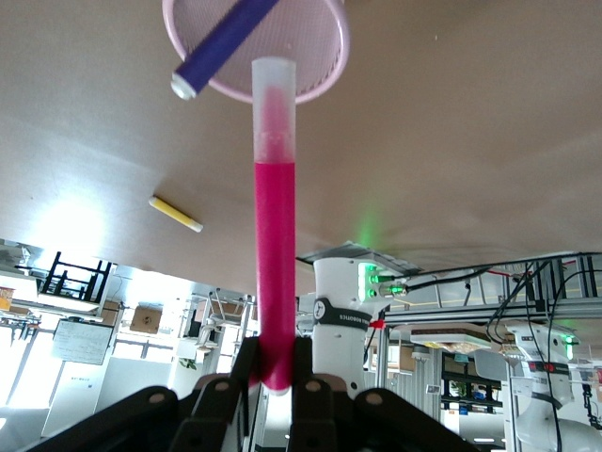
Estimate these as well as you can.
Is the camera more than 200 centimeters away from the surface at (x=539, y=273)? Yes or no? No.
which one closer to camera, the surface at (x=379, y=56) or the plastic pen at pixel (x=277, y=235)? The plastic pen at pixel (x=277, y=235).
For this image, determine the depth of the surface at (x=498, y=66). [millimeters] 283 millimeters.
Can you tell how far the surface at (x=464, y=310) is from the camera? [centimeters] 141.1 centimeters.
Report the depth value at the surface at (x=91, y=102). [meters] 0.393 meters.
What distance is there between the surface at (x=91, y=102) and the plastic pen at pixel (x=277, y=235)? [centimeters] 36.5 centimeters.
